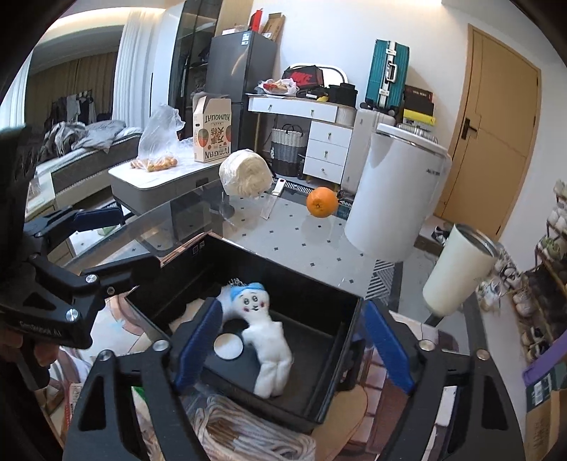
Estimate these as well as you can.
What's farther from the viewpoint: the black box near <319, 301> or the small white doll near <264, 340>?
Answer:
the black box
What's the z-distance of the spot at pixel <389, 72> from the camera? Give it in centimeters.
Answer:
108 centimeters
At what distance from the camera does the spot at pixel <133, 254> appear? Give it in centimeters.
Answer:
28 centimeters
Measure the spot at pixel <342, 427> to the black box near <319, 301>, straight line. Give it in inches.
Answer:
5 inches
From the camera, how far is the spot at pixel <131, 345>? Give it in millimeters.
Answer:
166 millimeters
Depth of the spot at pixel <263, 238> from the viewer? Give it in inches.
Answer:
14 inches
